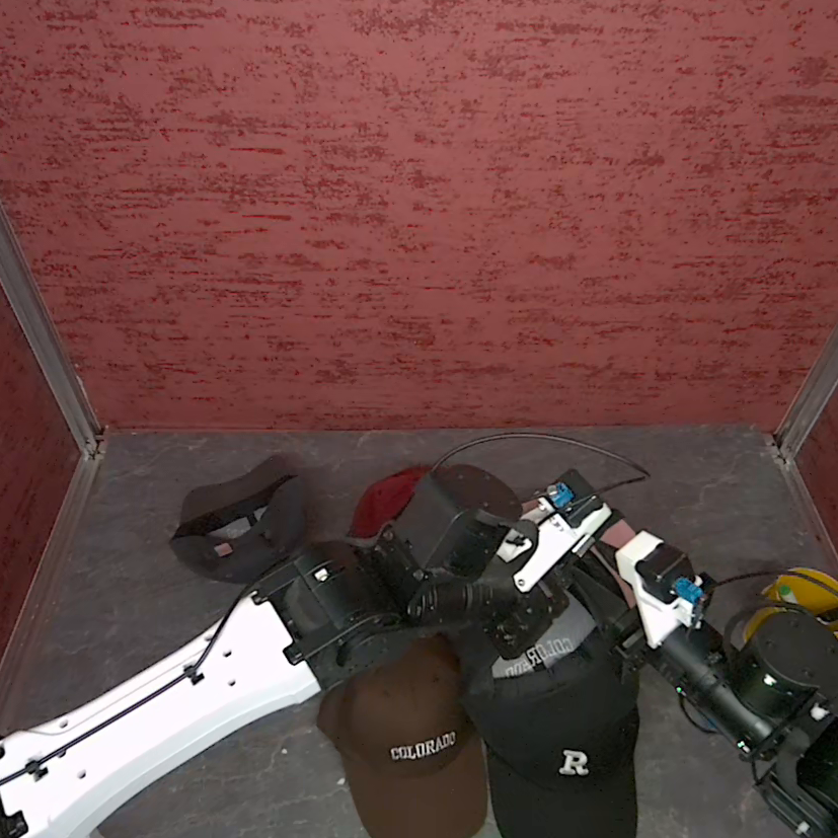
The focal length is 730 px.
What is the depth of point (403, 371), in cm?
116.5
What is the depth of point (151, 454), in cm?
120.3
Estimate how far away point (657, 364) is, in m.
1.148
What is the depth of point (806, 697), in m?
0.486
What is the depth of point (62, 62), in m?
0.825
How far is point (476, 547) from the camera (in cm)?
47.1
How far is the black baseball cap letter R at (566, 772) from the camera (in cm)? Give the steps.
Endpoints: (492, 772), (641, 772)
True size ≈ 18.1 cm
Apparent size = 641 - 492 = 149 px
Distance from the camera = focal length × true size / apparent size = 730 × 18.1 / 149 = 88.7 cm
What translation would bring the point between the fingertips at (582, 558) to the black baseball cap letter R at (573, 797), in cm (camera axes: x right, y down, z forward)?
3.4, 29.0, 18.8
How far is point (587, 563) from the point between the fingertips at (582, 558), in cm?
2.5
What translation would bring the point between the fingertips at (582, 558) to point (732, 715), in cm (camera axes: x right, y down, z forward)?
8.6, 10.9, -11.1
